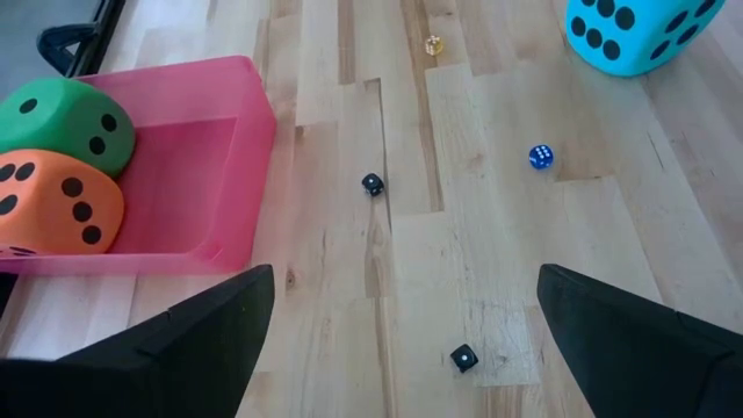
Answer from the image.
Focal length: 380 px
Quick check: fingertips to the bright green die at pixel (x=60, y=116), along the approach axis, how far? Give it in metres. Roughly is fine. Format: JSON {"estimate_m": 0.23}
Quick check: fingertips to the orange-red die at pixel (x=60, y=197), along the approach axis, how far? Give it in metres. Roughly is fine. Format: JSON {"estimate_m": 0.19}
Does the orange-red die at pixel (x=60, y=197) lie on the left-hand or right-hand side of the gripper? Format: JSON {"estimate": "left"}
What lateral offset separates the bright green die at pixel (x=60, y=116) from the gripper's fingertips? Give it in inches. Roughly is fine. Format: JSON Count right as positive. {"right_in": -11}
